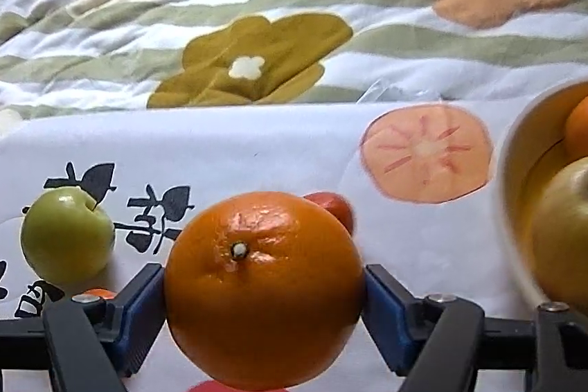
Query: After rotating the picture a whole turn, is the large orange at pixel (266,274) on the left or right of the small green fruit at pixel (66,230)?
Result: right
Query: With x increasing to the right across the image, is the x-coordinate of the large orange at pixel (266,274) greater than that of the small green fruit at pixel (66,230)?
Result: yes
Query: Does the small green fruit at pixel (66,230) fail to be farther from the lens than the large orange at pixel (266,274)?
Result: no
